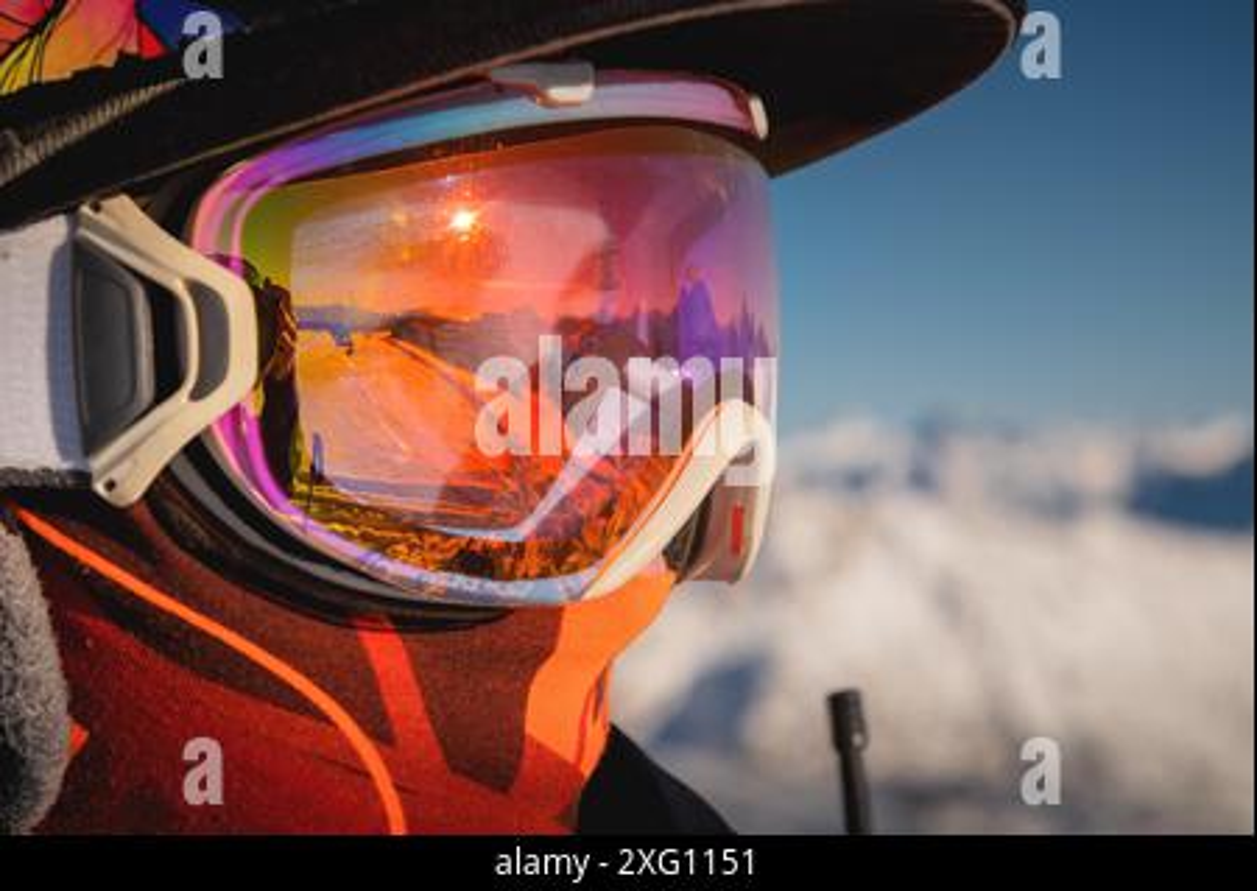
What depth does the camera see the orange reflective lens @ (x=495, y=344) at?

407 millimetres

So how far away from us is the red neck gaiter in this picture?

404 millimetres

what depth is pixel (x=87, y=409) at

373 millimetres

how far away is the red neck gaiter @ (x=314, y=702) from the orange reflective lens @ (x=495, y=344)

89 millimetres

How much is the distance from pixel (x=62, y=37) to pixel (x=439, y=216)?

88 millimetres

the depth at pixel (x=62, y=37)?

387 millimetres

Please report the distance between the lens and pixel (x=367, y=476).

400 millimetres

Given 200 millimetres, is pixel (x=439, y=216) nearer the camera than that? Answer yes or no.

no

